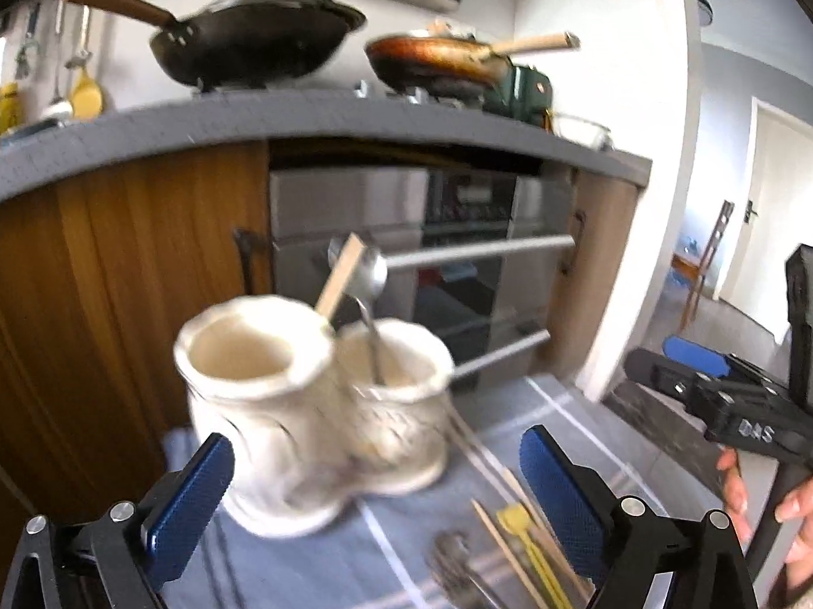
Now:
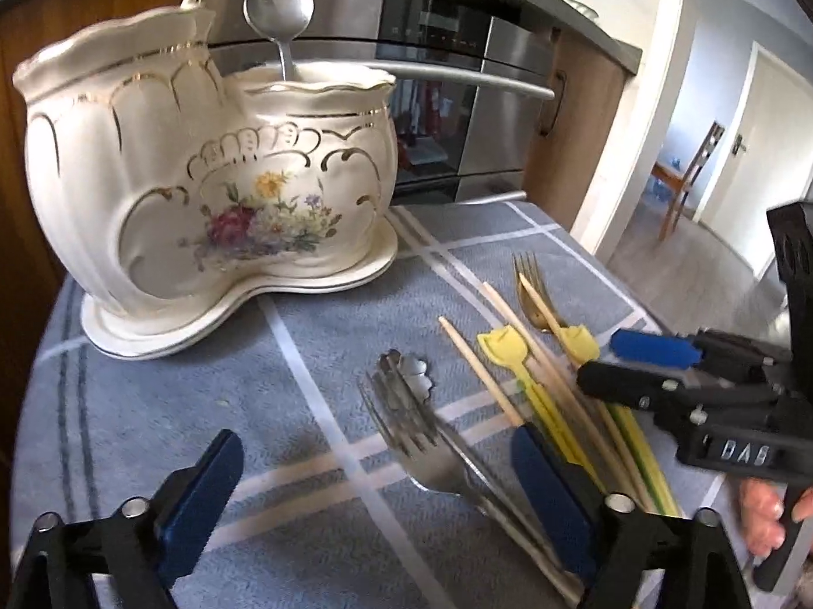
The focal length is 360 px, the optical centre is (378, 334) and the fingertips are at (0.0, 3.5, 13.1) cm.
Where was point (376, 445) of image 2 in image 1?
[433, 588]
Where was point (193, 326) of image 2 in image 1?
[314, 518]
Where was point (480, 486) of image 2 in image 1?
out of view
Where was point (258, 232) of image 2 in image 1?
[359, 468]
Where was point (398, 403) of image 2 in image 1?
[445, 563]
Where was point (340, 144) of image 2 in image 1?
[416, 421]
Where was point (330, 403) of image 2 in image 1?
[403, 563]
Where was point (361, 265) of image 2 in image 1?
[422, 472]
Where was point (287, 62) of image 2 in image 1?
[370, 325]
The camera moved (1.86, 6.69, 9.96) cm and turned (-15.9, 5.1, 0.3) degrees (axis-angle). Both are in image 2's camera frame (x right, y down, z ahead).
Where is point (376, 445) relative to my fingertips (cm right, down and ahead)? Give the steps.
In image 1: (433, 588)
Lens distortion: too large to triangulate
Estimated depth ~ 14.6 cm
Right of the camera ~ -0.1 cm
Down from the camera ~ 4.7 cm
From the fingertips = (right, down, depth) - fingertips = (-0.1, 4.7, 14.6) - (0.0, 3.5, 13.1) = (-0.1, 1.2, 1.5) cm
Between the fingers? maybe
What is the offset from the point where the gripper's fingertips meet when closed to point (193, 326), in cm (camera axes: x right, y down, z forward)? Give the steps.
In image 1: (314, 518)
Lens distortion: too large to triangulate
Estimated depth ~ 14.7 cm
Right of the camera ~ -8.3 cm
Down from the camera ~ -0.3 cm
From the fingertips = (right, down, depth) - fingertips = (-8.3, -0.3, 14.7) - (0.0, 3.5, 13.1) = (-8.3, -3.8, 1.6) cm
Between the fingers? no
